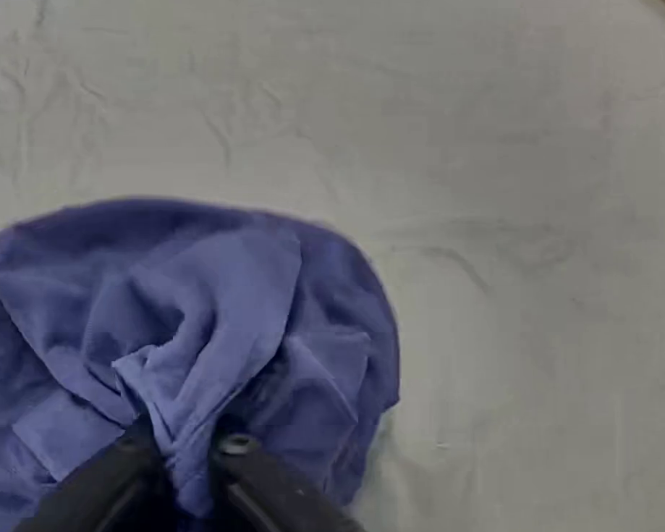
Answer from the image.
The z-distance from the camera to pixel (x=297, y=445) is 4.4 in.
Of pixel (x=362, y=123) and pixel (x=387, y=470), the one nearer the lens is pixel (x=387, y=470).
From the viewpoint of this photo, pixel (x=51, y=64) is 13.3 in away.
